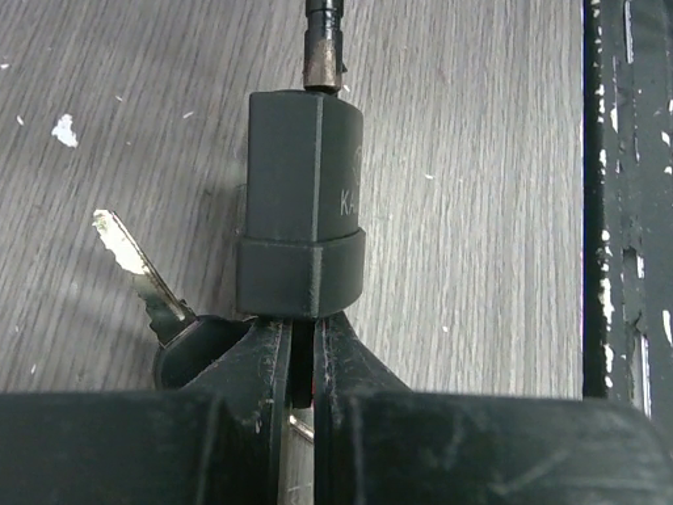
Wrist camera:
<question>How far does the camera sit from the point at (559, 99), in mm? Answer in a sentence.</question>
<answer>Relative to the camera, the point at (559, 99) sits at a depth of 225mm.</answer>
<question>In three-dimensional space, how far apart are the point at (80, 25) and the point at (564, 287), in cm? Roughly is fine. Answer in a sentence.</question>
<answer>Measured point to point, the point at (80, 25) and the point at (564, 287) are 19cm apart.</answer>
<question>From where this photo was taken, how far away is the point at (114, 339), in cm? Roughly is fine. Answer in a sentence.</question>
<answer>In camera coordinates, the point at (114, 339) has a depth of 14cm.</answer>
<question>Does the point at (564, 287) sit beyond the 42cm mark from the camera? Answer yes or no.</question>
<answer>no</answer>
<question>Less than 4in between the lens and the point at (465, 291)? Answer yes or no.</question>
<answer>no</answer>
